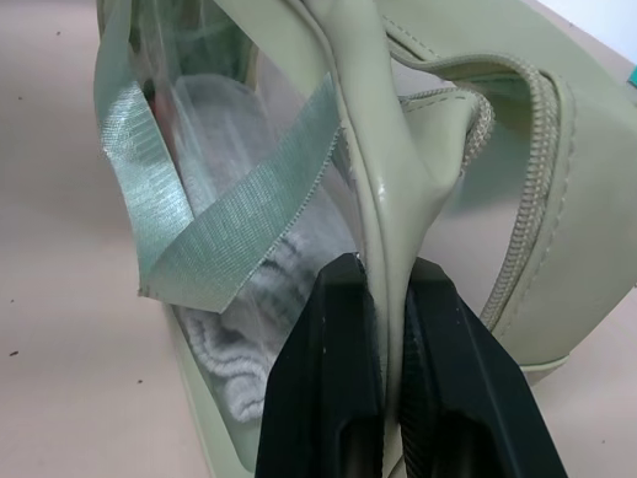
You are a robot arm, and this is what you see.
<question>Is the spot at pixel (379, 318) out past 30 millimetres from the camera?
A) No B) Yes</question>
<answer>B</answer>
<question>Is the spot at pixel (478, 328) out past 40 millimetres from the camera?
A) Yes B) No</question>
<answer>A</answer>
<question>Is the spot at pixel (371, 297) out past 140 millimetres from the camera?
A) Yes B) No</question>
<answer>B</answer>
<question>Is the spot at pixel (198, 204) out past 300 millimetres from the camera?
A) No B) Yes</question>
<answer>A</answer>
<question>Is the spot at pixel (126, 451) out past 100 millimetres from the camera?
A) No B) Yes</question>
<answer>B</answer>
<question>Is the spot at pixel (231, 235) out past 200 millimetres from the camera?
A) No B) Yes</question>
<answer>A</answer>
<question>Estimate the distance from the camera to the spot at pixel (432, 33).
A) 713 millimetres B) 110 millimetres C) 383 millimetres D) 205 millimetres</question>
<answer>B</answer>
